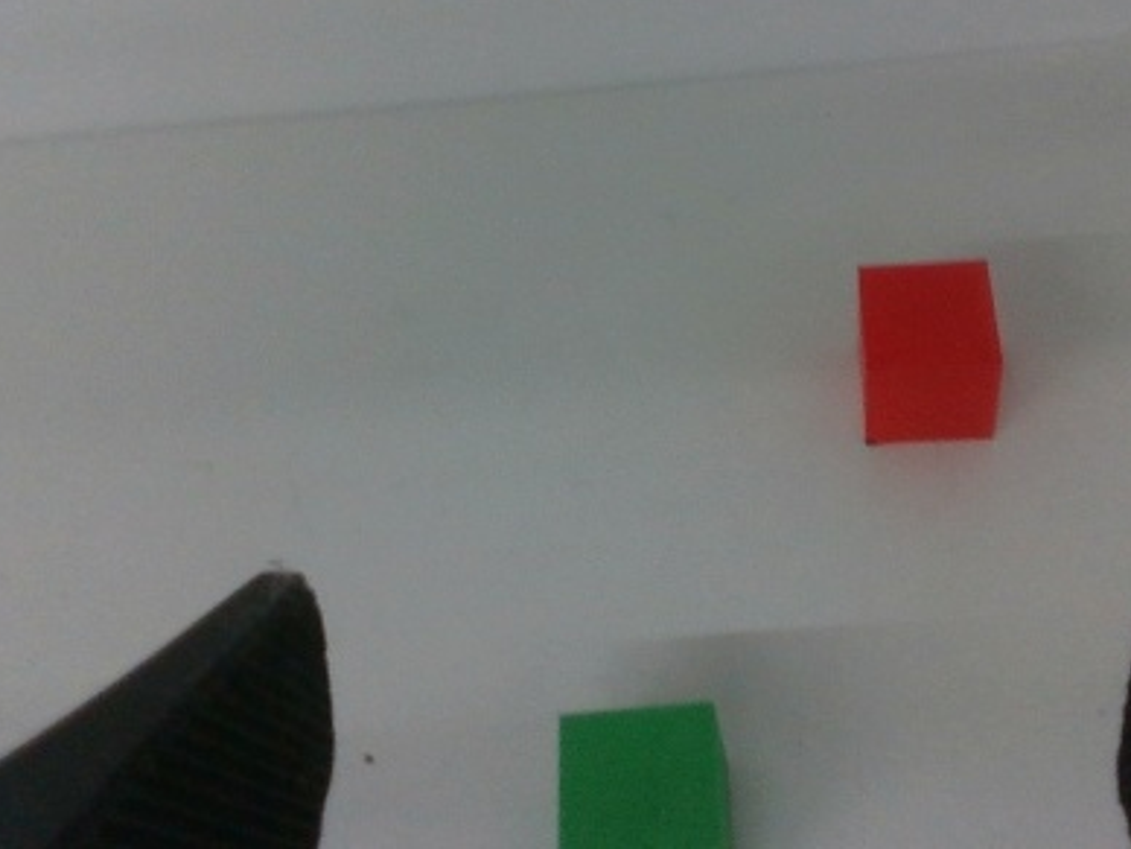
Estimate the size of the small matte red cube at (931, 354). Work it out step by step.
True size: about 6.7 cm
Edge pixels: (927, 262), (935, 437)
Size in pixels = sqrt((935 - 927)^2 + (437 - 262)^2) = 175 px
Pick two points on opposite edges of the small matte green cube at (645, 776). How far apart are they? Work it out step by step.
True size: about 5.0 cm
Edge pixels: (561, 776), (727, 776)
Size in pixels = 727 - 561 = 166 px
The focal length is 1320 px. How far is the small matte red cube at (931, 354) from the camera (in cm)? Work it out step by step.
Depth = focal length * true size / size in pixels = 1320 * 6.7 / 175 = 50.5 cm
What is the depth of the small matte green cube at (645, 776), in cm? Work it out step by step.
Depth = focal length * true size / size in pixels = 1320 * 5.0 / 166 = 39.8 cm
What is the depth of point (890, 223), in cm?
58.9
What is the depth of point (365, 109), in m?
0.66
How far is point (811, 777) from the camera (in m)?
0.44
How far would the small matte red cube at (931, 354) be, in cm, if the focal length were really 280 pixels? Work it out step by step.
Depth = focal length * true size / size in pixels = 280 * 6.7 / 175 = 10.7 cm
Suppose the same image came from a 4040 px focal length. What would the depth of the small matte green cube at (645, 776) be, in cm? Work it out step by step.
Depth = focal length * true size / size in pixels = 4040 * 5.0 / 166 = 121.7 cm
